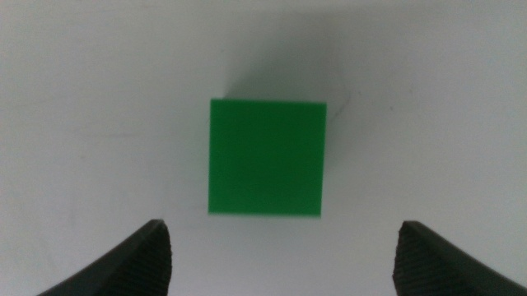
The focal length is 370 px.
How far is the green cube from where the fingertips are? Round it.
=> Roughly 5 cm.
